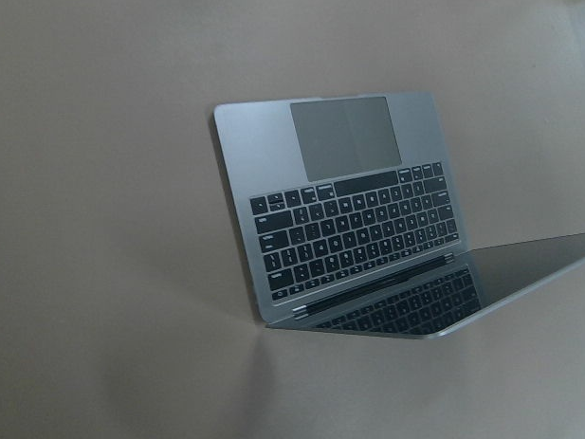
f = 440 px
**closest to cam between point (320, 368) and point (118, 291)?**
Point (118, 291).

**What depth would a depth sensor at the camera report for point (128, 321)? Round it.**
About 36 cm.

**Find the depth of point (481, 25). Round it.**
About 66 cm.

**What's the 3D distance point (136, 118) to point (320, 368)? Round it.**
About 30 cm.

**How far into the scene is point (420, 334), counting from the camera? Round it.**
About 24 cm.

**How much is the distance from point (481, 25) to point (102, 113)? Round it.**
About 56 cm.

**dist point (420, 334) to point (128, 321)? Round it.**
About 24 cm.

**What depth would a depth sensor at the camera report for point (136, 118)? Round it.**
About 39 cm.

